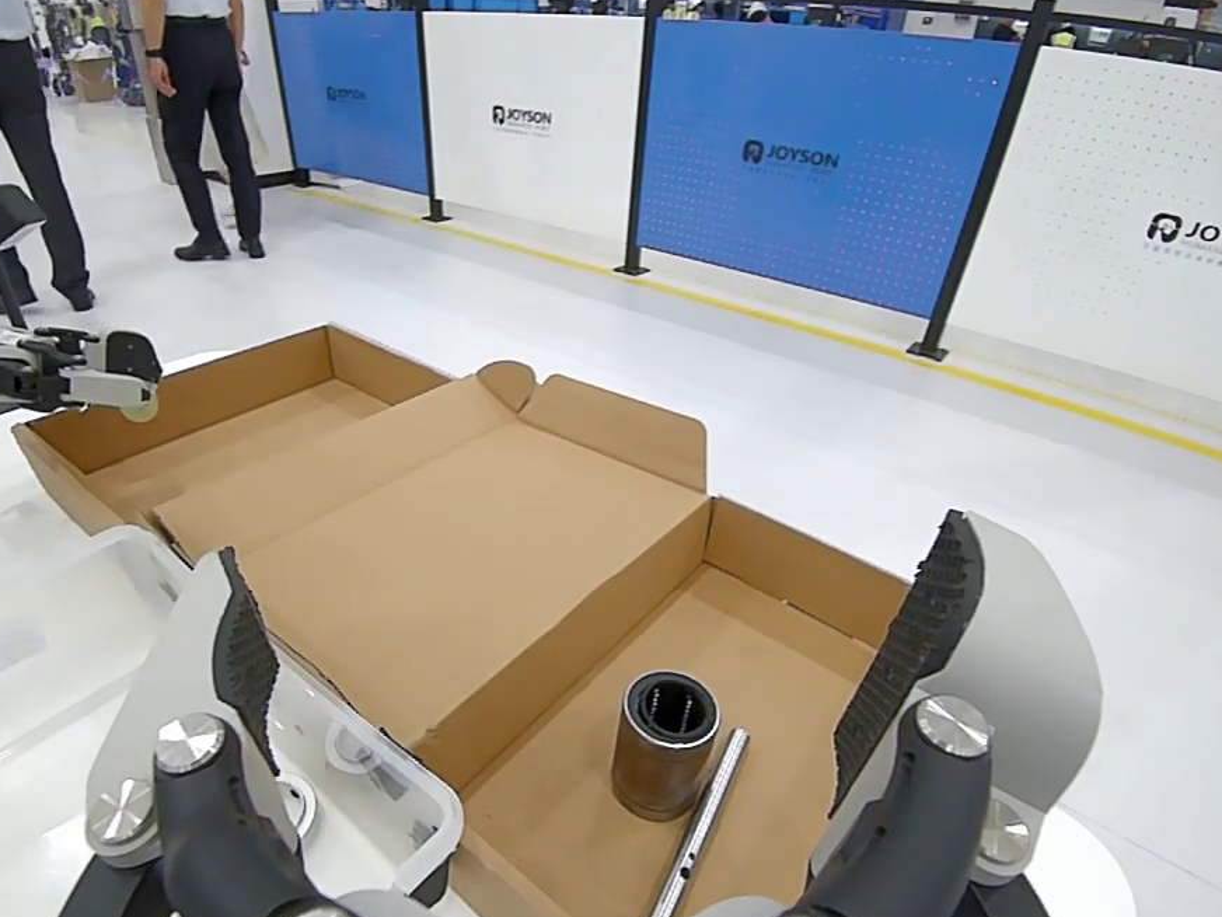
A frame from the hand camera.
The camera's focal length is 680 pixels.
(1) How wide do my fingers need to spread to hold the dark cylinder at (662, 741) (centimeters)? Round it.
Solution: 5 centimeters, roughly.
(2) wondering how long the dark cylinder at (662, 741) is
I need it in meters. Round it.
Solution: Maybe 0.08 meters.
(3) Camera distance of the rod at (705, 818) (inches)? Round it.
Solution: It's roughly 15 inches from the lens.
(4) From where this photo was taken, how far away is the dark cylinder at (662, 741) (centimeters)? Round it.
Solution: 34 centimeters or so.
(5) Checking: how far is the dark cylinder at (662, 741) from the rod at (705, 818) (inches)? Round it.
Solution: About 3 inches apart.
